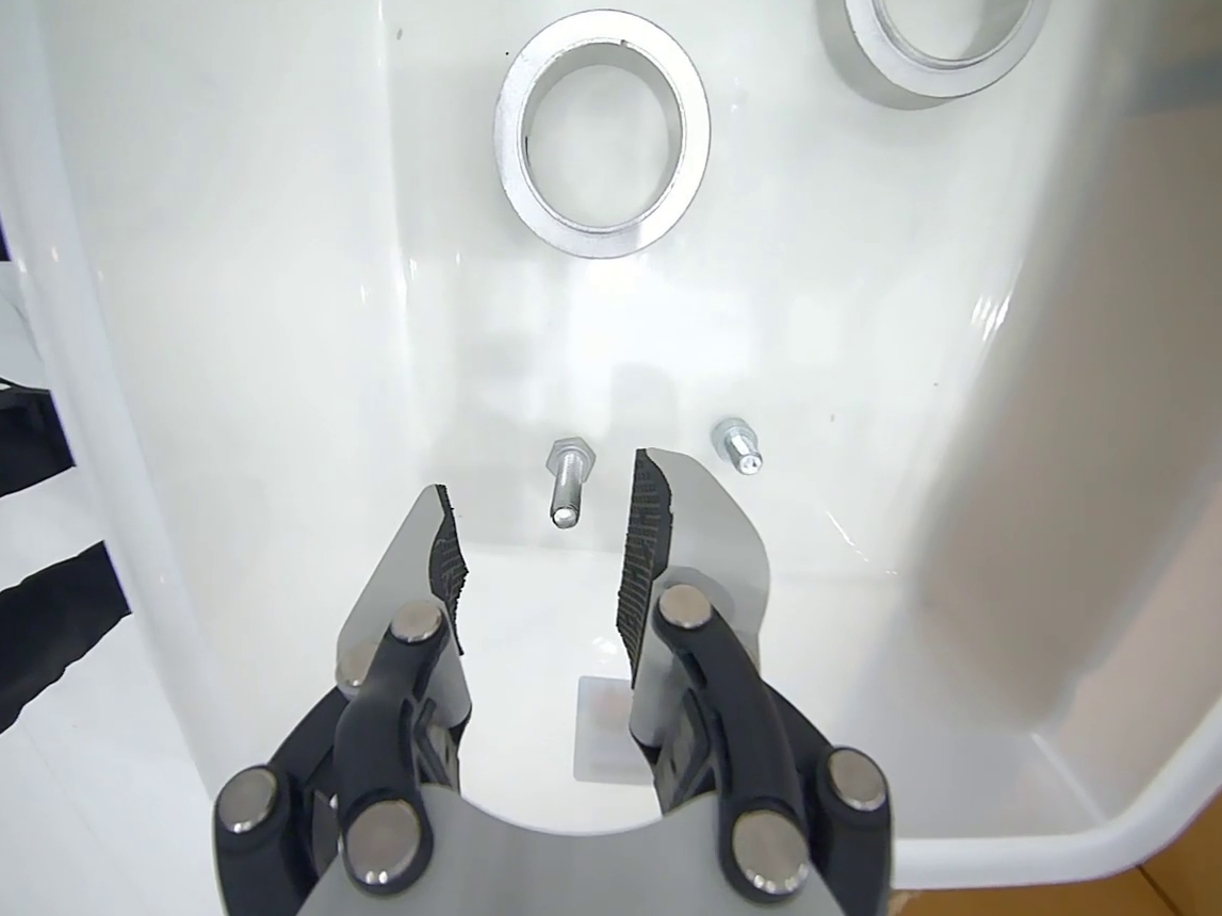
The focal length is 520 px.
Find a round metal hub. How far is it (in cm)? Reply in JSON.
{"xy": [624, 41], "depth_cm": 10.9}
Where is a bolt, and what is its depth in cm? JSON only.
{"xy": [733, 439], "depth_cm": 15.3}
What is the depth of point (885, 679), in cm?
14.8
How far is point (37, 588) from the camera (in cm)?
64.9
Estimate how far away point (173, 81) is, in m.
0.12
